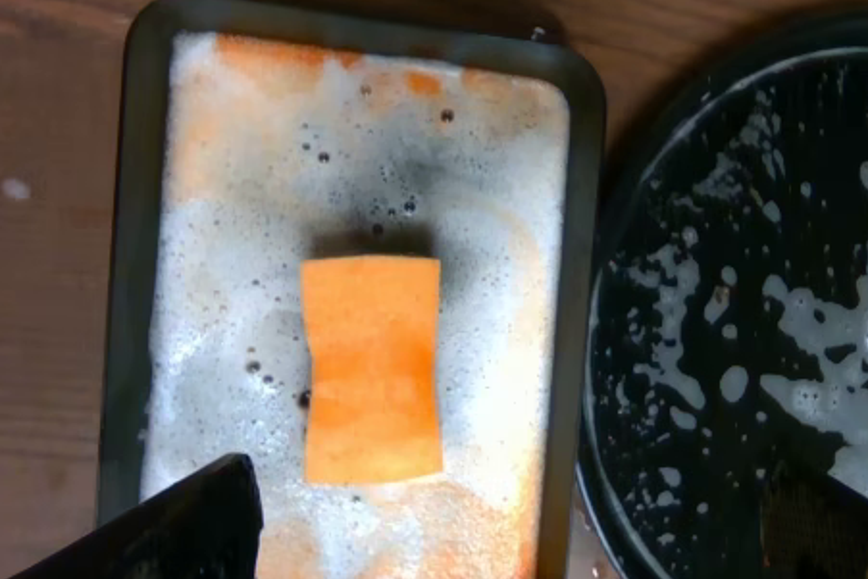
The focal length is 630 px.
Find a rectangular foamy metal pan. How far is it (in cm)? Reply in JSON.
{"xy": [143, 268], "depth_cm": 25.1}
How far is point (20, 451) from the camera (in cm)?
25.8
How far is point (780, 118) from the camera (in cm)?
30.6
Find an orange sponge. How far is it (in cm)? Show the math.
Location: (372, 368)
Edge pixels: (370, 256), (372, 485)
Size in pixels = sqrt((372 - 370)^2 + (485 - 256)^2) = 229 px
True size: about 9.4 cm
Distance = focal length * true size / size in pixels = 630 * 9.4 / 229 = 25.9 cm
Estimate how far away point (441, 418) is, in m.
0.28
